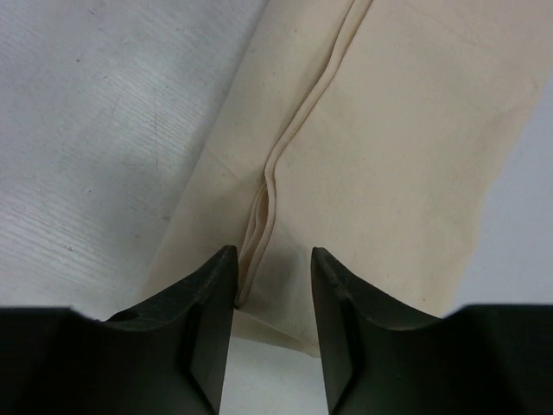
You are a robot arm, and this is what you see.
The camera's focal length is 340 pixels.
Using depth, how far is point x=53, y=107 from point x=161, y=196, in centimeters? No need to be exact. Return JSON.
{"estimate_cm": 7}
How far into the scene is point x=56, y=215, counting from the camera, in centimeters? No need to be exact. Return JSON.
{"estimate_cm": 19}
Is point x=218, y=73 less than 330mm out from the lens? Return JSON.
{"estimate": true}
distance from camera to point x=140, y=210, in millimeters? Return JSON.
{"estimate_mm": 203}
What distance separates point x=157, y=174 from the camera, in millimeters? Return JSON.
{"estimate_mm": 204}
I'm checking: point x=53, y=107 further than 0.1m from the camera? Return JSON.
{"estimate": true}
